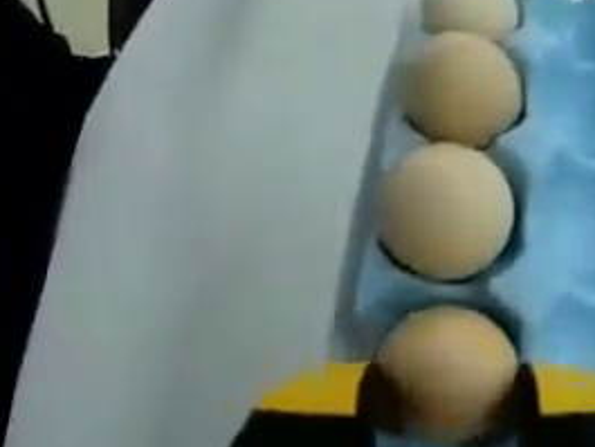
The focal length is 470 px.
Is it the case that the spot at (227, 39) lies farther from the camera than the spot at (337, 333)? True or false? True
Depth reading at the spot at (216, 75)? 0.244 m
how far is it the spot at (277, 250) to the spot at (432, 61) 0.096 m
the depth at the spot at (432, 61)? 0.138 m
